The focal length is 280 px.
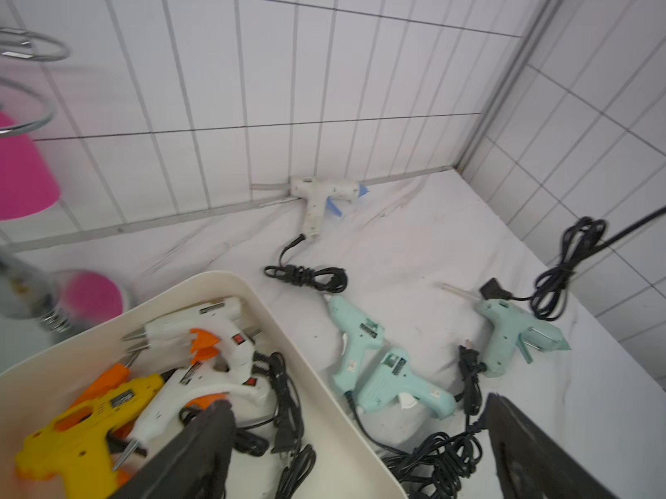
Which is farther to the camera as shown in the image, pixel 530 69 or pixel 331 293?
pixel 530 69

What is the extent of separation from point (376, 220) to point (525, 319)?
12.39 inches

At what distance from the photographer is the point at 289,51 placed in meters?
0.408

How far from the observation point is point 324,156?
0.579 meters

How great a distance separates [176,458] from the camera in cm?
7.0

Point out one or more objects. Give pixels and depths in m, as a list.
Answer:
- yellow glue gun (81, 432): 0.266 m

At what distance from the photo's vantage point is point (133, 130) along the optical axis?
37.9 centimetres

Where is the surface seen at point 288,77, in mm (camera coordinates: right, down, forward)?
(-67, -247, 435)

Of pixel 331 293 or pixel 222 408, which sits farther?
pixel 331 293

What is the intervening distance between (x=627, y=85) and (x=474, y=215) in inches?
12.95

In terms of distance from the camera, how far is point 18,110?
309 mm

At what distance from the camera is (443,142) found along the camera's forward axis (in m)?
0.729

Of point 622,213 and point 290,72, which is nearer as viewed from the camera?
point 290,72

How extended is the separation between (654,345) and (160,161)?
92.0cm

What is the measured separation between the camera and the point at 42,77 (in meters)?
0.301

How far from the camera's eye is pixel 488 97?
26.63 inches

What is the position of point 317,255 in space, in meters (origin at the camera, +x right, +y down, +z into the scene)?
(-0.025, 0.010, 0.501)

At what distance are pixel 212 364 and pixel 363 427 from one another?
0.200 metres
